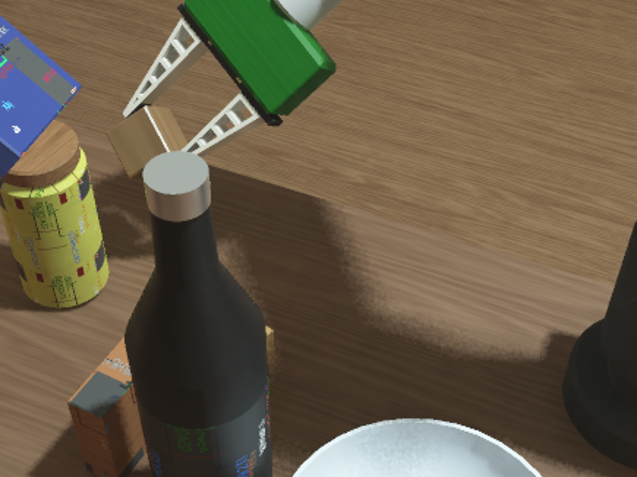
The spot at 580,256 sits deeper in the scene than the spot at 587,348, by 126.4 cm.
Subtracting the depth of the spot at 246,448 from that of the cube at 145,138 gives 17.8 cm.
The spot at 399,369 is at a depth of 77.7 cm.
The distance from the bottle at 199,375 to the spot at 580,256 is 158.8 cm.
